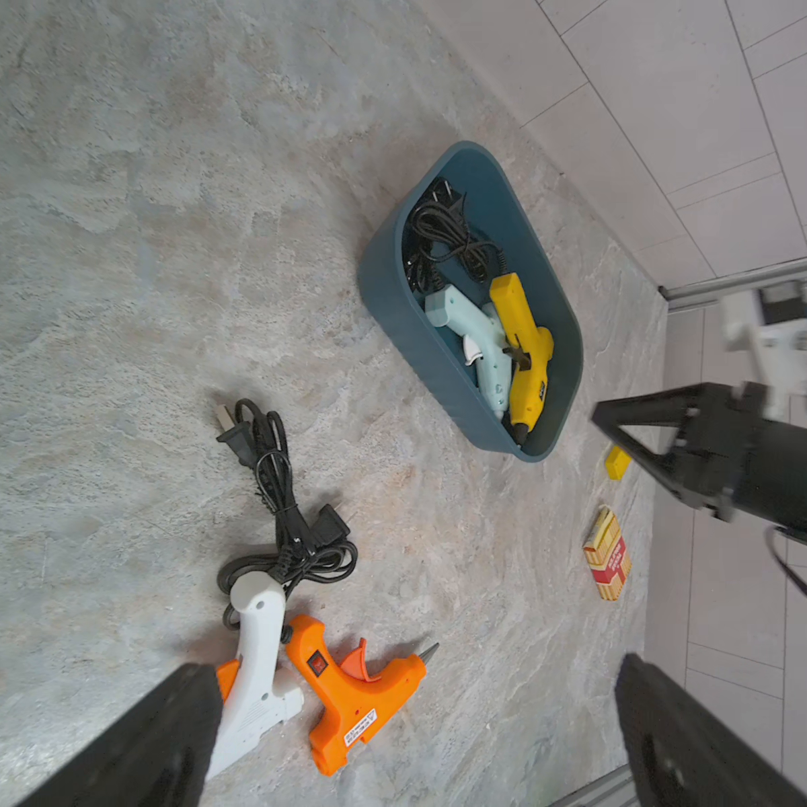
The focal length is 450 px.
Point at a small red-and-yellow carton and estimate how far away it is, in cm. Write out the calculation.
Position in the image: (607, 555)
Opposite edges: (596, 518), (619, 598)
Size in pixels = √((619 - 596)² + (598 - 518)²) = 83 px
Physical size ≈ 11.0 cm
Depth = focal length · physical size / size in pixels = 450 · 11.0 / 83 = 59.6 cm
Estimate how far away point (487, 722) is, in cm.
45.4
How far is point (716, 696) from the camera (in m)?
0.686
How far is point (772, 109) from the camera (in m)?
0.469
